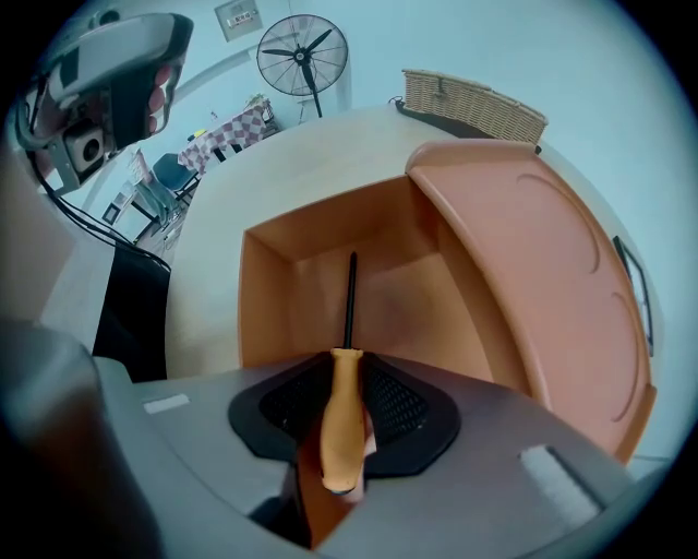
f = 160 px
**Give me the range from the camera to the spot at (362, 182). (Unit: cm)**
17.9 centimeters

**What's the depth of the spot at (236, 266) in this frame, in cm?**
15.6 centimeters

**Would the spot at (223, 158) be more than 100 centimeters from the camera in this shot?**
yes

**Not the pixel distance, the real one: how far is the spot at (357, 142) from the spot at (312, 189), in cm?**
13.3 centimeters

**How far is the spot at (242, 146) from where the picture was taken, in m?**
1.025 meters

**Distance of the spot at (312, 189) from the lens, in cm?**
18.8 centimeters

